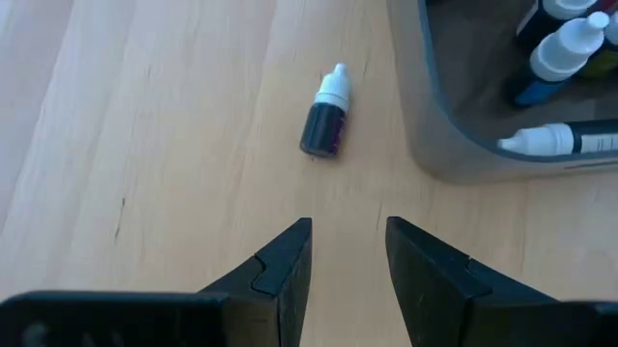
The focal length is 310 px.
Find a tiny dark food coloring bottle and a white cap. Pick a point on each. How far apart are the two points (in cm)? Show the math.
Tiny dark food coloring bottle: pixel (321, 140), depth ≈ 15.0 cm
White cap: pixel (333, 94), depth ≈ 15.5 cm
Offset across the image ≈ 2.4 cm
Depth offset = 15.5 - 15.0 = 0.5 cm
Total distance = sqrt(offset across the image^2 + depth offset^2) = sqrt(2.4^2 + 0.5^2) = 2.5 cm
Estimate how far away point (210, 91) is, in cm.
18.2
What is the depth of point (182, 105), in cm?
18.2
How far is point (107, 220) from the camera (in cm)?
17.1
